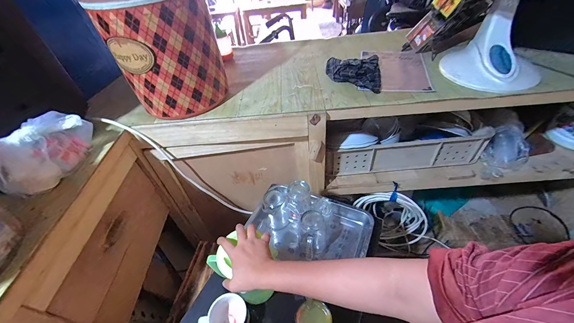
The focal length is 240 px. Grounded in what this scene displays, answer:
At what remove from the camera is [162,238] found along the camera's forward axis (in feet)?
3.512

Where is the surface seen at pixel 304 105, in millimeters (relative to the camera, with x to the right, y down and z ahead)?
(52, -164, 709)

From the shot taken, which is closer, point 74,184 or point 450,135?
point 74,184

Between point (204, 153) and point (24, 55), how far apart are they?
0.459 m

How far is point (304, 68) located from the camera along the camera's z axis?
880mm

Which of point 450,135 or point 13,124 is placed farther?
point 450,135

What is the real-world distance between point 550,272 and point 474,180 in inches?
33.52

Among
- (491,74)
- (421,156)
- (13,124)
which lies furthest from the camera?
(421,156)

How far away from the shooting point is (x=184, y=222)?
1020mm

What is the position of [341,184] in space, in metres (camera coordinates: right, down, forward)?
(0.211, 0.088, 0.945)

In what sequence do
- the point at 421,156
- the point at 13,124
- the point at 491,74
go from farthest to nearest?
the point at 421,156 → the point at 491,74 → the point at 13,124

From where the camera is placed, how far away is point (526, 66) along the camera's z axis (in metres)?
0.737

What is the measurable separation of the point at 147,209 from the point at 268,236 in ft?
1.691

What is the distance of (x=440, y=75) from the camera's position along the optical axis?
2.519 feet

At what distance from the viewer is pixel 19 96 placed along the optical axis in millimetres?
524

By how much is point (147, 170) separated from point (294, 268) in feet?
2.063

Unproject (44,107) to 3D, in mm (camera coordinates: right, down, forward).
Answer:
(-560, -123, 560)

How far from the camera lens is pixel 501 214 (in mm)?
1362

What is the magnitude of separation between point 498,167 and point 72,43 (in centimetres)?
160.7

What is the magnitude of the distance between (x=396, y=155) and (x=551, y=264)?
0.696m

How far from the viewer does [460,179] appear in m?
0.922

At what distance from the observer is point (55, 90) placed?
23.67 inches

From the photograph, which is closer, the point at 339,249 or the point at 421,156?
the point at 339,249
